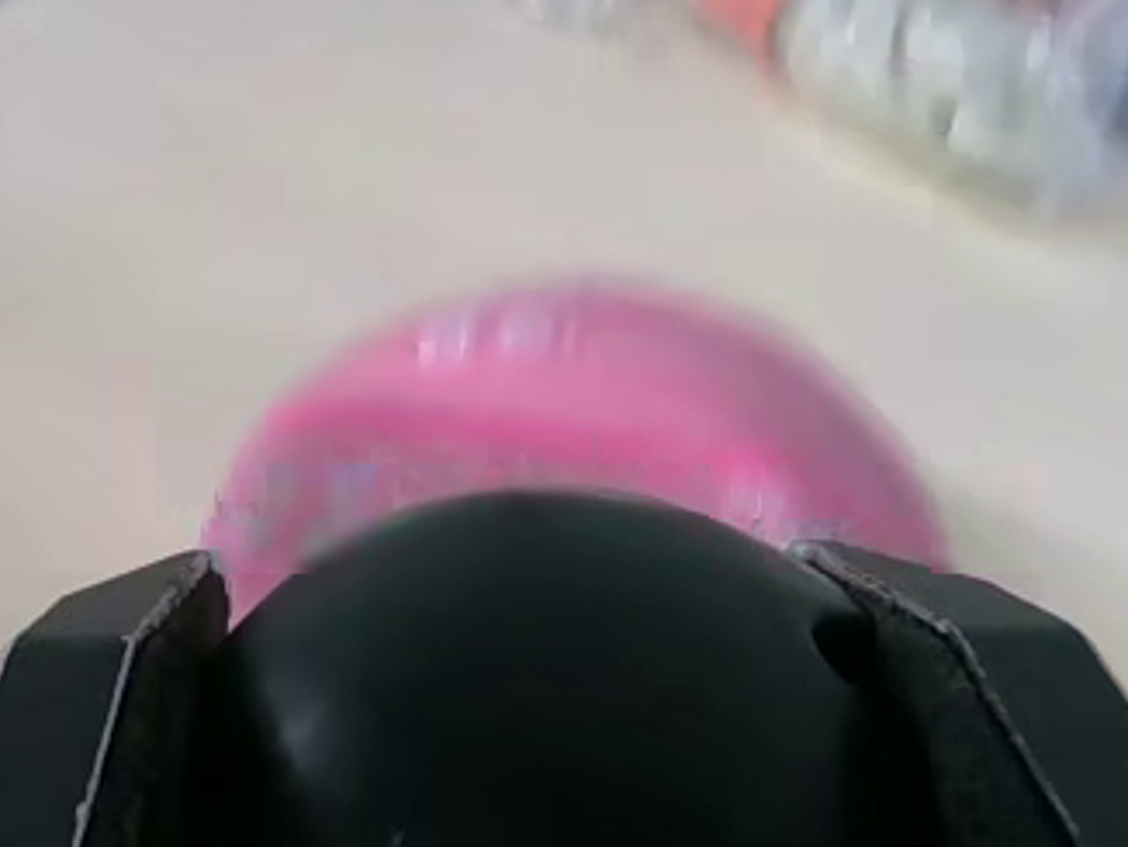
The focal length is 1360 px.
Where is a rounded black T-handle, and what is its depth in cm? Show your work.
Location: (534, 762)
Opposite edges: (195, 838), (856, 838)
Size in the image = 856 − 195 = 661 px
True size ≈ 3.7 cm
Distance from the camera = focal length × true size ÷ size in the image = 1360 × 3.7 ÷ 661 = 7.6 cm
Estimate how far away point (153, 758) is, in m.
0.076
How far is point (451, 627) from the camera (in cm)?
8.0
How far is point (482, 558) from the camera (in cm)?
8.5
